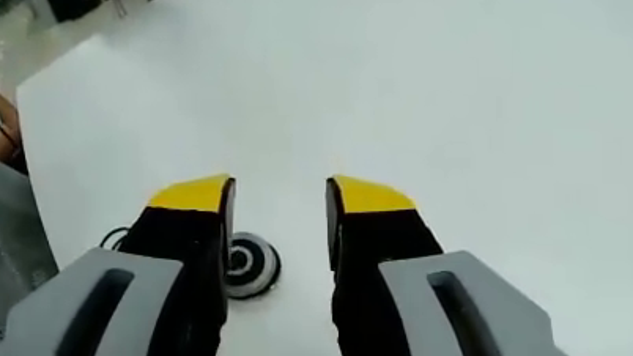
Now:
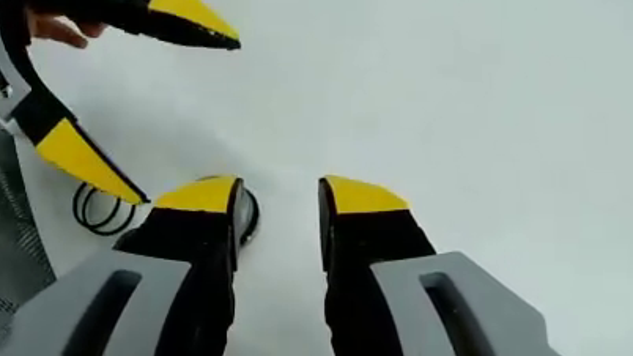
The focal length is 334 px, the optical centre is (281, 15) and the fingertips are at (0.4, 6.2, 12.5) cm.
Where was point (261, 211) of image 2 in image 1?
[280, 259]
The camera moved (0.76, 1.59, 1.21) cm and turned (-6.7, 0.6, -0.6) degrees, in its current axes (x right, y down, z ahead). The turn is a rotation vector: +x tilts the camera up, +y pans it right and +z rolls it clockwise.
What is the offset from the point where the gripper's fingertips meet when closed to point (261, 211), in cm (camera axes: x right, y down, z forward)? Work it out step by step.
Match in image 1: (280, 259)
Lens distortion: too large to triangulate
Estimated depth ≈ 16.0 cm
Right of the camera ≈ -1.1 cm
Down from the camera ≈ 10.7 cm
From the fingertips = (right, down, depth) - fingertips = (-1.1, 10.7, 16.0) - (0.4, 6.2, 12.5) = (-1.5, 4.5, 3.5) cm
Would the fingertips close on that exact spot? no
